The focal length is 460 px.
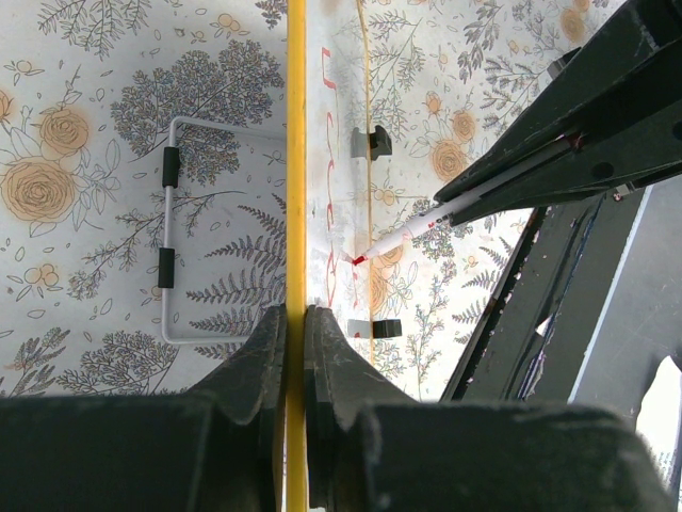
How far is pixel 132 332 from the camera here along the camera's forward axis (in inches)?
11.09

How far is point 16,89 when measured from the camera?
0.858ft

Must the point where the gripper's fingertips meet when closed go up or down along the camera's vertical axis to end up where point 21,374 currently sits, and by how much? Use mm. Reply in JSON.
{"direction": "down", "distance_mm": 49}

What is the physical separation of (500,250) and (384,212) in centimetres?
13.5

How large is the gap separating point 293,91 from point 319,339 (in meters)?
0.075

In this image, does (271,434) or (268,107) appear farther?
(268,107)

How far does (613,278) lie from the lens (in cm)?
52.1

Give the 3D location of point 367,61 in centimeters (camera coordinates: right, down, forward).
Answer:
(2.1, -16.1, 38.2)

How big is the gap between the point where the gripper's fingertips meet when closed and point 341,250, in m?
0.069

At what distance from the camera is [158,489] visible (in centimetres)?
3.0

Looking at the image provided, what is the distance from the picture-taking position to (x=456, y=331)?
1.352 feet

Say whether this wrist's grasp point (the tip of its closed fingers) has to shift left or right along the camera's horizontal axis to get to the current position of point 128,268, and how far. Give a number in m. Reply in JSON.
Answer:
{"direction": "left", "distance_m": 0.124}

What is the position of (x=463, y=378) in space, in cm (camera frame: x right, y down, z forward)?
(10.7, 10.8, 41.1)

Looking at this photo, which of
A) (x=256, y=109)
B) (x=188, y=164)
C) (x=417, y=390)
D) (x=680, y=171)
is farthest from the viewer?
(x=417, y=390)

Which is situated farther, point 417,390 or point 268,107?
point 417,390

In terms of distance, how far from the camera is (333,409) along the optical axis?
7.0 centimetres

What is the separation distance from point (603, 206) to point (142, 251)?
0.481m

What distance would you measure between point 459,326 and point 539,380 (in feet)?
0.355

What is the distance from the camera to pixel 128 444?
3.1cm

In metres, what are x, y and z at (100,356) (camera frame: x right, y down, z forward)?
(-0.149, 0.062, 0.271)

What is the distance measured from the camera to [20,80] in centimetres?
26.3

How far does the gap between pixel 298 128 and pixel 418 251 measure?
0.275 m

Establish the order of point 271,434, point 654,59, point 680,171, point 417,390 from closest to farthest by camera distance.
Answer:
point 271,434, point 654,59, point 680,171, point 417,390

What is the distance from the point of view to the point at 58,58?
0.274m

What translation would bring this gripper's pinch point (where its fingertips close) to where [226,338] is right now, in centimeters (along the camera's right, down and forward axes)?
(-6.7, 3.7, 16.2)

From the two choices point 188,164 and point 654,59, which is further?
point 188,164

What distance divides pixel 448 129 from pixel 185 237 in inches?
10.22
